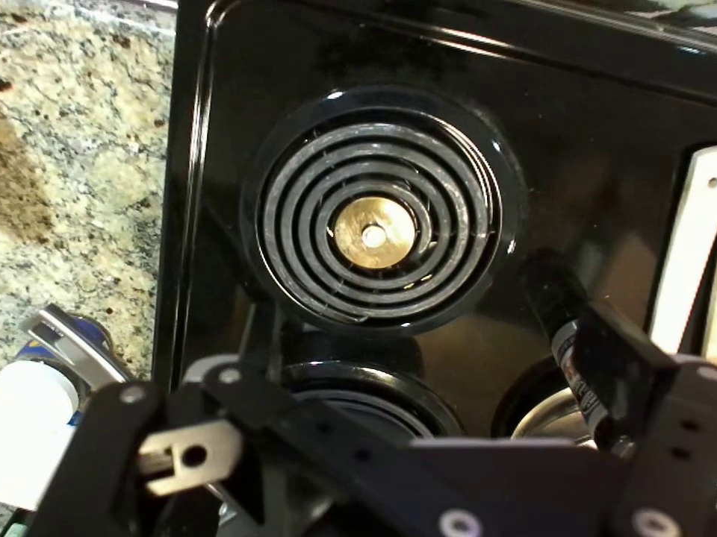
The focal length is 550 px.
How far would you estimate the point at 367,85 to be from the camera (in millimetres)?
329

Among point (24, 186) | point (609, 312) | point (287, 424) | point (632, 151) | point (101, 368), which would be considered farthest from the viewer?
point (101, 368)

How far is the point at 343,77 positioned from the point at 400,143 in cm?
5.3

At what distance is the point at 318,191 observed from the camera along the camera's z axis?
13.82 inches

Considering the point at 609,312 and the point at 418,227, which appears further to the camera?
the point at 418,227

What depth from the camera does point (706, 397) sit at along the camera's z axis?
109 mm

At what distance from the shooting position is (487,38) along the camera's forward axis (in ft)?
1.026

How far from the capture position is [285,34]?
12.40 inches

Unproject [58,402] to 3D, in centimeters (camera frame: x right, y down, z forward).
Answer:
(-26.0, 11.6, 46.0)

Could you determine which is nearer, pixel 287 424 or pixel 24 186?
pixel 287 424

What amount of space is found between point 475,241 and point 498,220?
0.020 meters

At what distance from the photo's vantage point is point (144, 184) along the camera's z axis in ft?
1.370

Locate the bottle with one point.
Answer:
(569, 357)

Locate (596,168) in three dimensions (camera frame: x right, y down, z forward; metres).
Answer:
(0.148, -0.063, 0.353)

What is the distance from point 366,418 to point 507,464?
34.8 cm

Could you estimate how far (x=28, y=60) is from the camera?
37.5 centimetres

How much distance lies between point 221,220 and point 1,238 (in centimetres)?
21.6

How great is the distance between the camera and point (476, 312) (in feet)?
1.339
